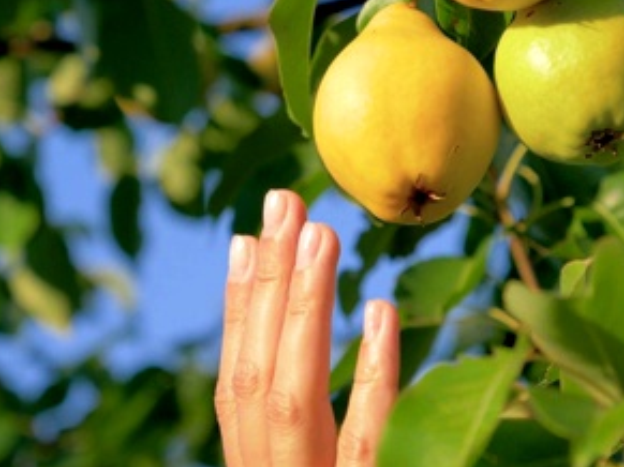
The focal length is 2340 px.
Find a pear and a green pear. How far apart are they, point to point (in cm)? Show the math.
Pear: at (406, 118), depth ≈ 74.3 cm
Green pear: at (582, 76), depth ≈ 75.1 cm
Gap in the image plane ≈ 5.8 cm
Depth gap = 75.1 - 74.3 = 0.8 cm
Total distance = sqrt(gap in the image plane^2 + depth gap^2) = sqrt(5.8^2 + 0.8^2) = 5.9 cm
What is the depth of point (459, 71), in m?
0.76
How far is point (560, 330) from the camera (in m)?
0.60
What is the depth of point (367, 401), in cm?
73.0
